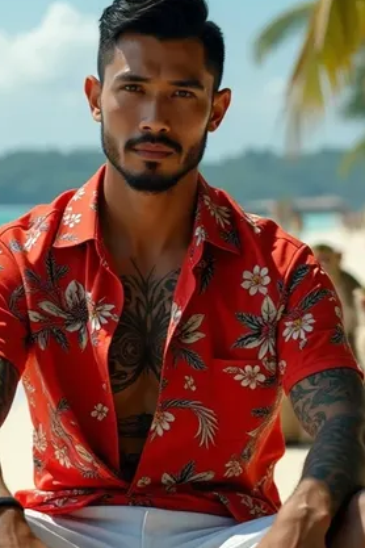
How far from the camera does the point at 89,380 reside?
3.46 metres

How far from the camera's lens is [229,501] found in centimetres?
350

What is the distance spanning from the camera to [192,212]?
12.3 feet

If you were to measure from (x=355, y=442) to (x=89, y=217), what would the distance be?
986mm

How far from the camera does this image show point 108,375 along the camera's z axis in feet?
11.2

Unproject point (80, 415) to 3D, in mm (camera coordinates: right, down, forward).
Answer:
(-279, 389, 3466)

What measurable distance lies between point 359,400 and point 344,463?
212 mm

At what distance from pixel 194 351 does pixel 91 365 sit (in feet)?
0.94

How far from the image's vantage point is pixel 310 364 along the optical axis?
11.1 ft

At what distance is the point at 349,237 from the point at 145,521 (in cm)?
4416

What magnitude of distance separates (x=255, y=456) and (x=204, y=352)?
358mm

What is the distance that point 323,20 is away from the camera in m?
10.3

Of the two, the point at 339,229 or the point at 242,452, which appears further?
the point at 339,229

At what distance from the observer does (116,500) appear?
347 centimetres

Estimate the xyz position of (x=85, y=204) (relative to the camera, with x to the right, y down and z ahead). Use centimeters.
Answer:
(-28, -20, 367)

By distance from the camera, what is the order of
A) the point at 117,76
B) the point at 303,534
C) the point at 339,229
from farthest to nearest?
the point at 339,229
the point at 117,76
the point at 303,534

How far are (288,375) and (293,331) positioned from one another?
118 millimetres

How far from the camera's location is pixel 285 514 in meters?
3.05

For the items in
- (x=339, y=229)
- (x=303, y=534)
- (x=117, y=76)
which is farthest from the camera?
(x=339, y=229)

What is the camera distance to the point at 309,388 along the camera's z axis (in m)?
3.37

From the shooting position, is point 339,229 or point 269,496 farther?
point 339,229

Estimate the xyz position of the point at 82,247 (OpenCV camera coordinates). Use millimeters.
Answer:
(-285, -74, 3585)
